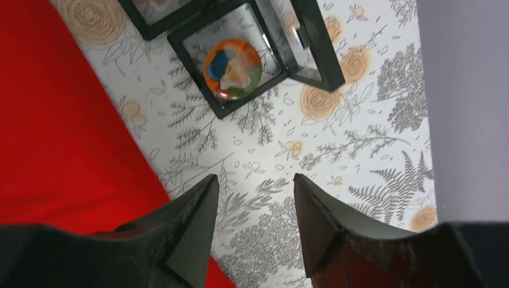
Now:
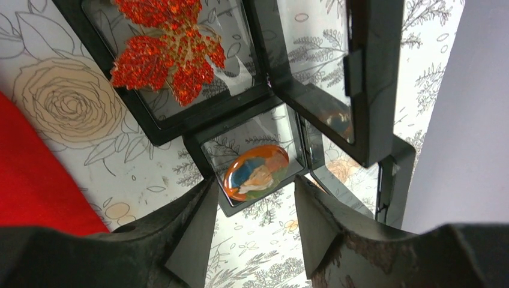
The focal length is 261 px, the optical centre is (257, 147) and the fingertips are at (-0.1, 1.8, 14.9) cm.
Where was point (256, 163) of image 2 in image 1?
[229, 55]
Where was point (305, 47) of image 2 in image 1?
out of view
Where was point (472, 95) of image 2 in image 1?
out of view
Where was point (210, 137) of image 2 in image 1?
[189, 35]
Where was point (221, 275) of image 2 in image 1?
[233, 199]
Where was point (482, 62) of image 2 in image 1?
out of view
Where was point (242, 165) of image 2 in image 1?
[216, 55]
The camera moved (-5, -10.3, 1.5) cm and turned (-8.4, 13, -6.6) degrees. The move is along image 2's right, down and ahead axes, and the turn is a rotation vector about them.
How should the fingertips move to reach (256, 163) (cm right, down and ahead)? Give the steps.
Match in image 1: (229, 55)
Lens distortion: small
With the camera's turn undone = (229, 55) rotated by (8.4, -13, 6.6) degrees = (177, -3)
Parallax in y = -3 - 163 = -166 px
Pixels from centre = -3 - 147 = -150 px
Depth = (focal length * move down - pixels from centre * move ahead) / parallax = (261 * (-10.3) - (-150) * 1.5) / (-166) = (-2688.3 - (-225)) / (-166) = -2463.3 / (-166) = 14.8 cm
Right of the camera = (x - centre x) * depth / focal length = (256 - 257) * 14.8 / 261 = -0.1 cm
Down from the camera = (y - centre y) * depth / focal length = (163 - 147) * 14.8 / 261 = 0.9 cm
Offset = (right, down, depth) - fingertips = (-0.1, 0.9, 14.8) - (-0.1, 1.8, 14.9) = (0.0, -0.9, -0.1) cm
Between the fingers? maybe
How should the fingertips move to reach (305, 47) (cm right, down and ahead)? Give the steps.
Match in image 1: out of view, so can't triangulate
Estimated depth ≈ 14.1 cm
Right of the camera = (x - centre x) * depth / focal length = (305 - 257) * 14.1 / 261 = 2.6 cm
Down from the camera = (y - centre y) * depth / focal length = (47 - 147) * 14.1 / 261 = -5.4 cm
Offset = (right, down, depth) - fingertips = (2.6, -5.4, 14.1) - (-0.1, 1.8, 14.9) = (2.7, -7.2, -0.8) cm
Between the fingers? no
